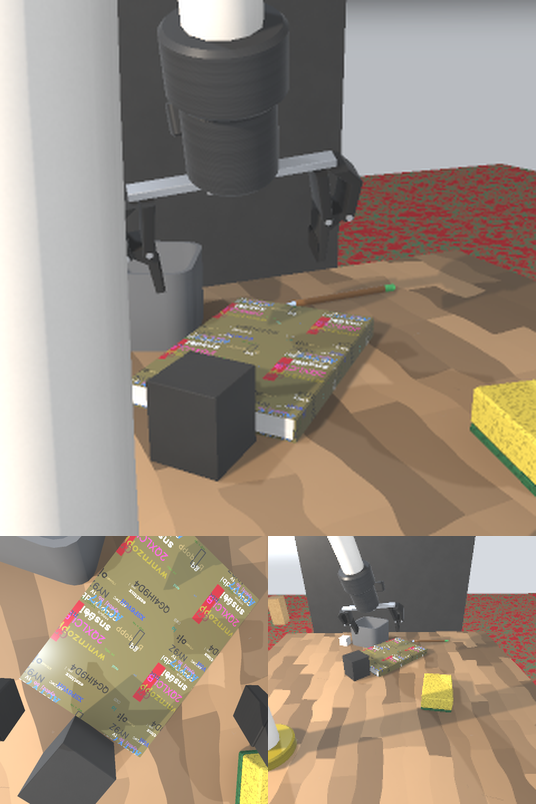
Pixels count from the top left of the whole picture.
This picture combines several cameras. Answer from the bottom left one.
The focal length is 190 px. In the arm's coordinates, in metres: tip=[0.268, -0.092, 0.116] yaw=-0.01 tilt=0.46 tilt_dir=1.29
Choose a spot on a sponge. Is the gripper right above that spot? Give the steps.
Sponge: at (256, 782)
Spot straight below the gripper: (120, 674)
Gap right in the image ≈ 0.138 m
Gap up in the image ≈ -0.107 m
Image right, in the arm's axes = (cos(yaw), sin(yaw)) = (cos(-0.01), sin(-0.01)) = (1.000, -0.010)
Image up, in the arm's axes = (-sin(yaw), cos(yaw)) = (0.010, 1.000)
Move = gap right × image right + gap up × image up = 0.138 × (1.000, -0.010) + (-0.107) × (0.010, 1.000) = (0.137, -0.108) m
New position = tip + move = (0.268, -0.092) + (0.137, -0.108) = (0.405, -0.200) m
Distance to move = √(0.137² + (-0.108)²) = 0.174 m
Lined up (within 0.02 m)? 0.174 ≥ 0.02, so no
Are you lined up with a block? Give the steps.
Block: at (72, 768)
Spot straight below the gripper: (120, 674)
Gap right in the image ≈ -0.034 m
Gap up in the image ≈ -0.062 m
Image right, in the arm's axes = (cos(yaw), sin(yaw)) = (cos(-0.01), sin(-0.01)) = (1.000, -0.010)
Image up, in the arm's axes = (-sin(yaw), cos(yaw)) = (0.010, 1.000)
Move = gap right × image right + gap up × image up = -0.034 × (1.000, -0.010) + (-0.062) × (0.010, 1.000) = (-0.035, -0.062) m
New position = tip + move = (0.268, -0.092) + (-0.035, -0.062) = (0.233, -0.154) m
Distance to move = √((-0.035)² + (-0.062)²) = 0.071 m
Lined up (within 0.02 m)? 0.071 ≥ 0.02, so no
